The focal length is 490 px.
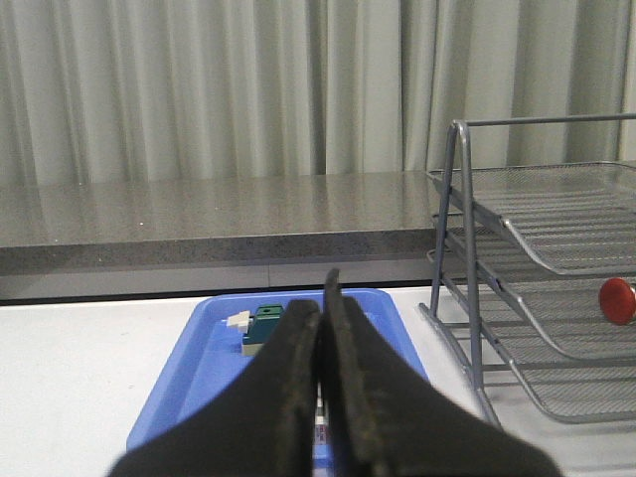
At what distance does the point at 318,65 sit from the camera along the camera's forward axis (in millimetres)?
1185

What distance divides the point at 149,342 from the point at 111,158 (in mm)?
760

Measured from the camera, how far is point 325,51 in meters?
1.167

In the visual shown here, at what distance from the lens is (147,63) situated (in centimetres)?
114.8

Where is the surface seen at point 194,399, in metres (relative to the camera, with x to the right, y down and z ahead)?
(-0.125, 0.185, 0.493)

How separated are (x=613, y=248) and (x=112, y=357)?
547 mm

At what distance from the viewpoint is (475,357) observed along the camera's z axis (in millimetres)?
472

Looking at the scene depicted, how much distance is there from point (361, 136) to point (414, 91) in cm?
16.8

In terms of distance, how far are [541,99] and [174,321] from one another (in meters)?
1.048

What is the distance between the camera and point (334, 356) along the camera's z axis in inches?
3.75

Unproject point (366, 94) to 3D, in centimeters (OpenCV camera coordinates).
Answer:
(11.6, -29.8, 119.6)

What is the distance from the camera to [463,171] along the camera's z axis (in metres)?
0.474

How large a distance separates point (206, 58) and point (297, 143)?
0.292 meters

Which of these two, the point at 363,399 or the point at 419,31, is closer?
the point at 363,399

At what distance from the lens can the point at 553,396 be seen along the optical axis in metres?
0.455

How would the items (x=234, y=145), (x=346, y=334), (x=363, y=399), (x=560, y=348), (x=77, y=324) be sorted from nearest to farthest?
(x=363, y=399) → (x=346, y=334) → (x=560, y=348) → (x=77, y=324) → (x=234, y=145)

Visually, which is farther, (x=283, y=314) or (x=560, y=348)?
(x=560, y=348)

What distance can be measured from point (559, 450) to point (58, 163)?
4.092ft

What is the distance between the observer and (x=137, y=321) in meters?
0.683

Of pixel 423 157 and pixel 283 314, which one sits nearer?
pixel 283 314

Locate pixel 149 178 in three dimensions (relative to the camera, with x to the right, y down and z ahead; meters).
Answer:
(-0.421, -0.094, 1.215)

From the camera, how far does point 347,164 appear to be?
1.269 m

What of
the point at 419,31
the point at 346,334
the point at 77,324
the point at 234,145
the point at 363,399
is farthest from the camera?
the point at 234,145
